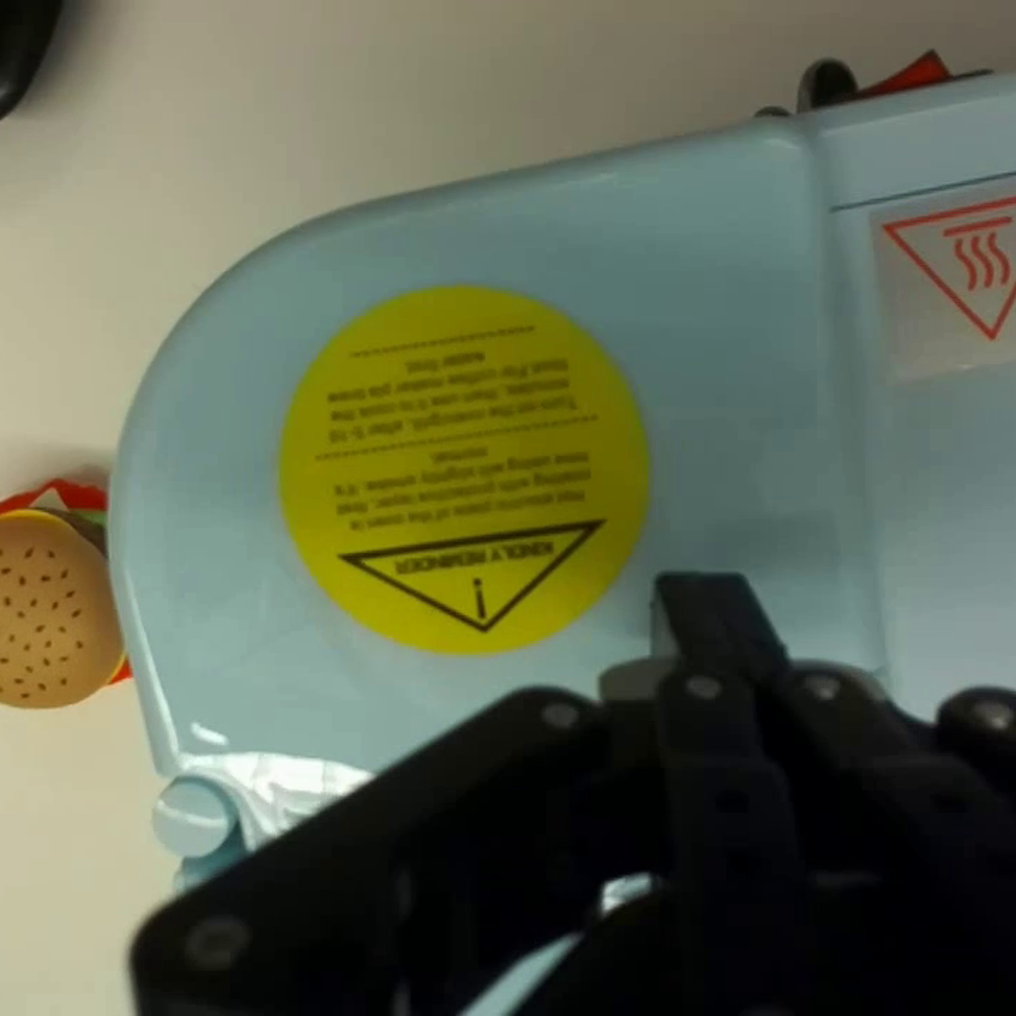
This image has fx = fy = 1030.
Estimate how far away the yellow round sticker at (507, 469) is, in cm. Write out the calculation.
True size ≈ 6.5 cm
Edge pixels: (280, 469), (648, 469)
Size in the image = 648 − 280 = 368 px
Depth = focal length × true size / size in the image = 1030 × 6.5 / 368 = 18.2 cm
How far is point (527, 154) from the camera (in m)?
0.37
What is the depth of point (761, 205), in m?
0.17
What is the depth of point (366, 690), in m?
0.19
